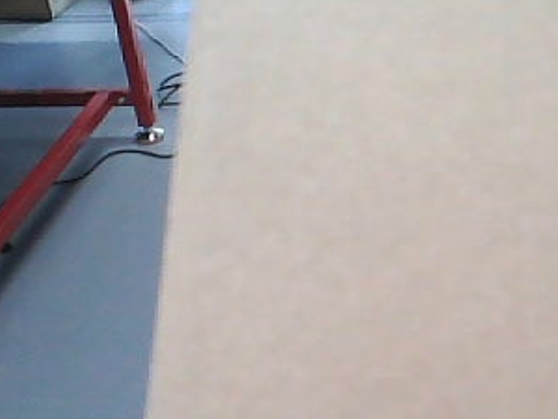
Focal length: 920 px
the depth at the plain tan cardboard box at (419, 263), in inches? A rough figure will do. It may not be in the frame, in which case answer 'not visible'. 3 inches
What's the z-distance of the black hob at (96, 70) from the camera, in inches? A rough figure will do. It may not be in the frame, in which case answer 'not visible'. not visible
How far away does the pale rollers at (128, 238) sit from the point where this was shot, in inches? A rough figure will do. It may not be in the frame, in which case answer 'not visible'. not visible
